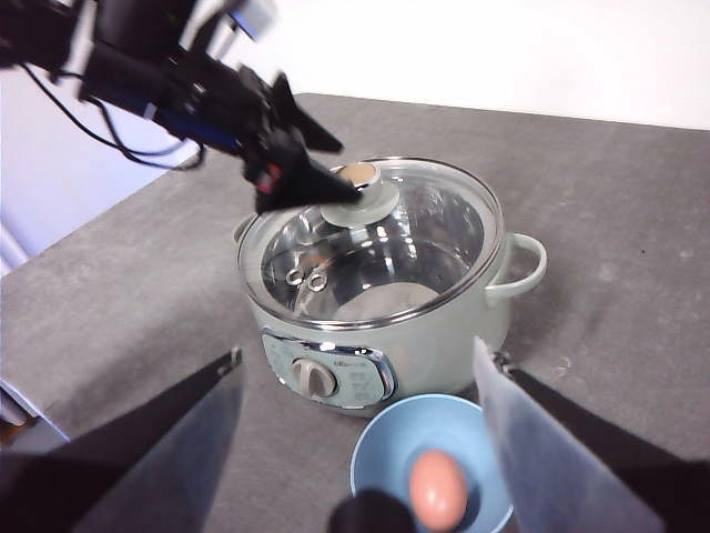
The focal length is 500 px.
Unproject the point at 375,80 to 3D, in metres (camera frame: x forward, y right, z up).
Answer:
(0.994, 0.023, 0.366)

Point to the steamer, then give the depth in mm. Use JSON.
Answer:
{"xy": [444, 333], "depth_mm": 384}

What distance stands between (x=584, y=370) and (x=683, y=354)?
3.43 inches

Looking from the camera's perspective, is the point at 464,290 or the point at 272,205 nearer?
the point at 464,290

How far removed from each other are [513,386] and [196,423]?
65mm

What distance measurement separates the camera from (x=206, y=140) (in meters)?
0.364

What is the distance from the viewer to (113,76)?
1.048ft

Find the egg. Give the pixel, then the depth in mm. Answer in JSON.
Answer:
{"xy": [439, 493], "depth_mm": 360}

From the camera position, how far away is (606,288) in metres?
0.523

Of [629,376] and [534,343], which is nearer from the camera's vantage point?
[629,376]

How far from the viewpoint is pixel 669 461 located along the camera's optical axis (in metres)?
0.080

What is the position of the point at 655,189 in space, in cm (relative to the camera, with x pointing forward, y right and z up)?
(62.6, 36.2, 9.4)

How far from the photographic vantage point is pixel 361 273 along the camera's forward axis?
0.551 meters

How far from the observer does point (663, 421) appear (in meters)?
0.406

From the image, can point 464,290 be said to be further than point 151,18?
Yes

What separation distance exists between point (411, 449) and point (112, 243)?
0.589m

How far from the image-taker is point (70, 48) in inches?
12.34

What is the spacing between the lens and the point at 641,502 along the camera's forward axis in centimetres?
7.0

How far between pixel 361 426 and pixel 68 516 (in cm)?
41.0

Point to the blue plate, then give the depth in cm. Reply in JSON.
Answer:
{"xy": [377, 442], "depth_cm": 39.3}
